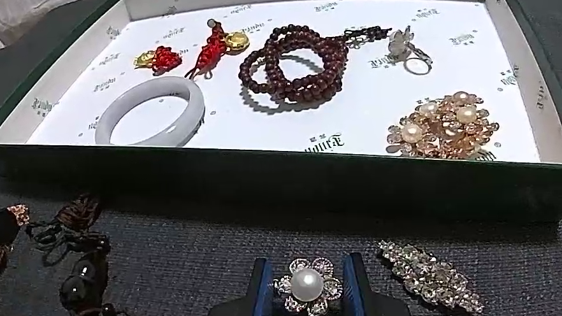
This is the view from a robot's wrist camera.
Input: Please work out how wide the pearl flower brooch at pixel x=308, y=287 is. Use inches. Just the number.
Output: 0.7
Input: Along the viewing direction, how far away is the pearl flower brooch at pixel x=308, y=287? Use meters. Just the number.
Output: 0.123
